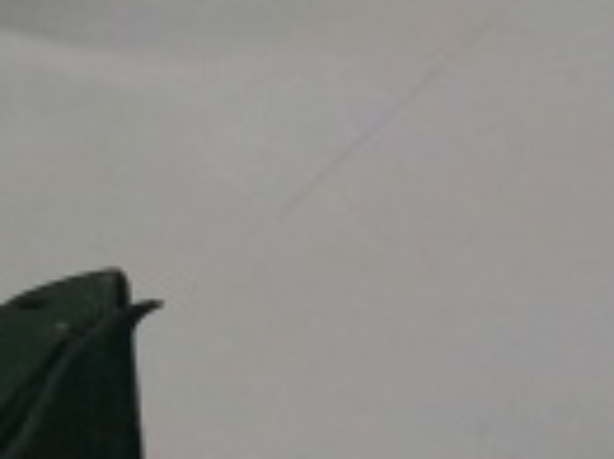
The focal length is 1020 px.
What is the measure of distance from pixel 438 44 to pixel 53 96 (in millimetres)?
117

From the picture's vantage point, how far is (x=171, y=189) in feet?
0.878

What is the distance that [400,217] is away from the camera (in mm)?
240

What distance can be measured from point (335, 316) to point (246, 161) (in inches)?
2.76

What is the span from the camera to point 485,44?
11.89 inches

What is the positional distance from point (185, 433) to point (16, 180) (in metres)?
0.117

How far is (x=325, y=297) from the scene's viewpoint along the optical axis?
0.222 metres

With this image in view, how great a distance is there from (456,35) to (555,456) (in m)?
0.165

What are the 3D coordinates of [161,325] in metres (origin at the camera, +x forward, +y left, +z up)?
(0.225, 0.031, -0.021)

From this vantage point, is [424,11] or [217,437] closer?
[217,437]

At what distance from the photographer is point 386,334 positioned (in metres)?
0.209

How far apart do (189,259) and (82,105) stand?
93 millimetres

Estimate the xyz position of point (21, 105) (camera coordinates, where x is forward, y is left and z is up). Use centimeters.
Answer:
(32.1, 8.5, 3.7)

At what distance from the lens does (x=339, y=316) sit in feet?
0.708

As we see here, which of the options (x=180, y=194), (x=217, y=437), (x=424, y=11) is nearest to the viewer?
(x=217, y=437)

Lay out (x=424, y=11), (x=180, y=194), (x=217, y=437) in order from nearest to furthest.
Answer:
(x=217, y=437)
(x=180, y=194)
(x=424, y=11)

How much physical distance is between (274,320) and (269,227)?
0.034 m

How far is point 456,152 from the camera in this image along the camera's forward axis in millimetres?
258

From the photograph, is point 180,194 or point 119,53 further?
point 119,53

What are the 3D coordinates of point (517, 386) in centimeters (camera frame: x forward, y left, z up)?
(19.1, -4.1, -3.0)

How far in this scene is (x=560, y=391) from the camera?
18.7cm

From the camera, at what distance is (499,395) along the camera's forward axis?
0.190m
